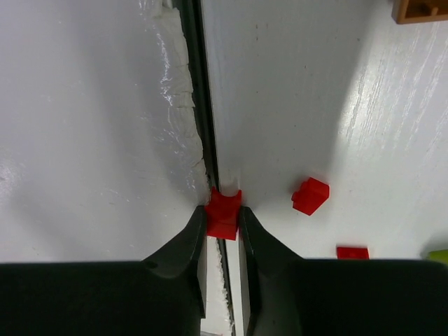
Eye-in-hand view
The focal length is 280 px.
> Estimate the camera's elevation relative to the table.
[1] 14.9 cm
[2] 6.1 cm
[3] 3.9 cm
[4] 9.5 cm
[4]
